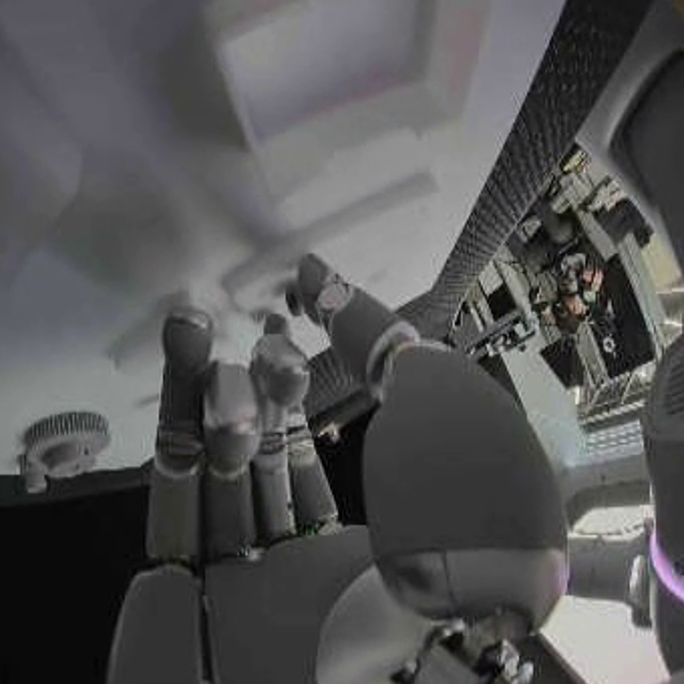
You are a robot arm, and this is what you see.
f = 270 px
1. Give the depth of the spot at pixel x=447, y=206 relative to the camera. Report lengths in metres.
About 0.160 m.
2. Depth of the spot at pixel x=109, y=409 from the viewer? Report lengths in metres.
0.138 m or so.
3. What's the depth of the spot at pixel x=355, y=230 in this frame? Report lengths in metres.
Close to 0.127 m.
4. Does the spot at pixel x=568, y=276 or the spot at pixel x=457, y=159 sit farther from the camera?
The spot at pixel x=568, y=276, I'd say.
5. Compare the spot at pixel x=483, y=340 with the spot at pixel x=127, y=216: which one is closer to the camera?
It's the spot at pixel x=127, y=216.
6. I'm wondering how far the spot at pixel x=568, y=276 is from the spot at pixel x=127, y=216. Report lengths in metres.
Roughly 3.087 m in a straight line.
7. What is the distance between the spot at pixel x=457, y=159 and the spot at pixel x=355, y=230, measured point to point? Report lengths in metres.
Roughly 0.065 m in a straight line.
